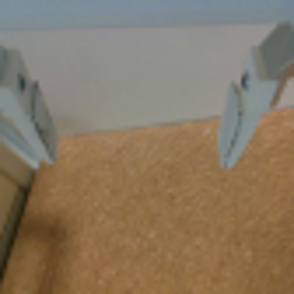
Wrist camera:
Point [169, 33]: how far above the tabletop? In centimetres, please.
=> 13.8 centimetres
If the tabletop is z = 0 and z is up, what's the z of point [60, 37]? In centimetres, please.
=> 16.5 centimetres
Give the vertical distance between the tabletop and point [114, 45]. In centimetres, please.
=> 13.9 centimetres
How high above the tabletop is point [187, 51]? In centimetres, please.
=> 11.0 centimetres
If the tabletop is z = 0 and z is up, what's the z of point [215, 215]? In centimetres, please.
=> 0.0 centimetres
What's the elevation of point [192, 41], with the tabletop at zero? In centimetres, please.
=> 12.1 centimetres
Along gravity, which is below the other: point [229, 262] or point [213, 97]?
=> Point [229, 262]
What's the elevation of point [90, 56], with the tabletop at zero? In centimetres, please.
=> 13.0 centimetres
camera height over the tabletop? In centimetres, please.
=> 38.6 centimetres
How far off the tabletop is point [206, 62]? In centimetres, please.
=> 8.9 centimetres
